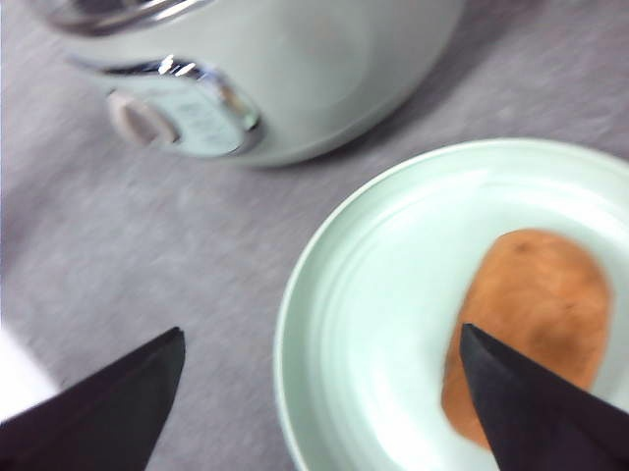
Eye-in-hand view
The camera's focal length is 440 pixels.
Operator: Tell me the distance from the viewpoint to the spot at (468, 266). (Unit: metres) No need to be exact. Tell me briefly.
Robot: Measured from the camera, the spot at (468, 266) is 0.23 m away.
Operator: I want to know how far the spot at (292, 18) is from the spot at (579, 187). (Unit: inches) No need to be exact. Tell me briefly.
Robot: distance from the spot at (292, 18) to the spot at (579, 187) is roughly 6 in
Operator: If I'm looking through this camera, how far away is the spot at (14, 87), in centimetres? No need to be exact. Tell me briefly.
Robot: Looking through the camera, the spot at (14, 87) is about 50 cm away.
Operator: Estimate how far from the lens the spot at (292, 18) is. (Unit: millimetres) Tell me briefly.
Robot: The spot at (292, 18) appears at a camera distance of 192 mm.
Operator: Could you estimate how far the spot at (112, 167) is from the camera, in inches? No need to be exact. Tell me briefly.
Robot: Seen from the camera, the spot at (112, 167) lies at a depth of 15 in.
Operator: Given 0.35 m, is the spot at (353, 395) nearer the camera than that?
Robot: Yes.
